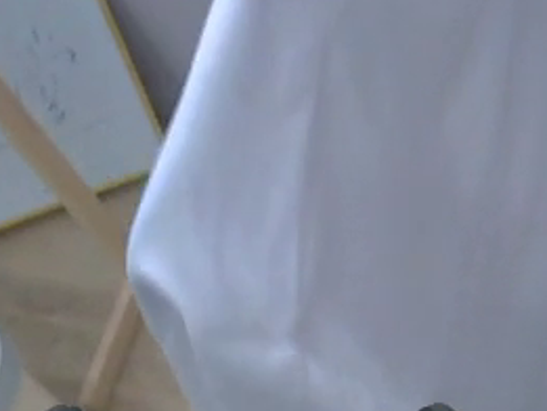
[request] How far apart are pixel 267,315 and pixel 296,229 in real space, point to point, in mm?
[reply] 30mm
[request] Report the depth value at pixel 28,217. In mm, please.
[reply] 850mm
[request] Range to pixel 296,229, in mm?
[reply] 251mm
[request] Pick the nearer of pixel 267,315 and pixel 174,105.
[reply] pixel 267,315
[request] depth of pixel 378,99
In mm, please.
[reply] 281mm
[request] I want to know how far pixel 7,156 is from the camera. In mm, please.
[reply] 824mm
